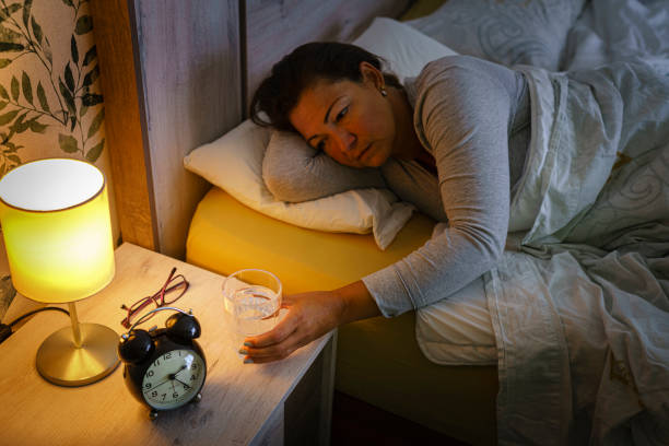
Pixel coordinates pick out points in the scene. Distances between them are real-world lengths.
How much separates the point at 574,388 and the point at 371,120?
0.69 metres

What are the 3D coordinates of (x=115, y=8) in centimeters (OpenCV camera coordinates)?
(-39, -38, 87)

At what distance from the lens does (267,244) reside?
3.77ft

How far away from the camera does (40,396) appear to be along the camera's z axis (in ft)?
2.60

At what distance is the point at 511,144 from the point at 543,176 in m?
0.12

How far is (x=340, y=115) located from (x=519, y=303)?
1.82ft

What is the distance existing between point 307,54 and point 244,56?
202 millimetres

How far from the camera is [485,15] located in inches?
72.7

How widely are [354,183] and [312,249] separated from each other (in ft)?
0.75

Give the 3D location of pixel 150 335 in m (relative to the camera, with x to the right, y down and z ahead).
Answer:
(-0.28, 0.17, 0.75)

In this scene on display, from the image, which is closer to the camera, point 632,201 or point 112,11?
point 112,11

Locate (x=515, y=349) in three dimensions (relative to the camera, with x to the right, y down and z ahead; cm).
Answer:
(35, 25, 96)

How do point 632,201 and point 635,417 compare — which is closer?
point 635,417

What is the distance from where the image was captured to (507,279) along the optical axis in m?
1.06

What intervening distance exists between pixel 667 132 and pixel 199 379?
116 centimetres

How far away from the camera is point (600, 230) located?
1.18m

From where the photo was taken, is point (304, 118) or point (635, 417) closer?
point (635, 417)

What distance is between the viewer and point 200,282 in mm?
1045

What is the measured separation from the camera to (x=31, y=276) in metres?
0.70

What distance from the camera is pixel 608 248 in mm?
1195

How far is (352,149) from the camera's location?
1.12m
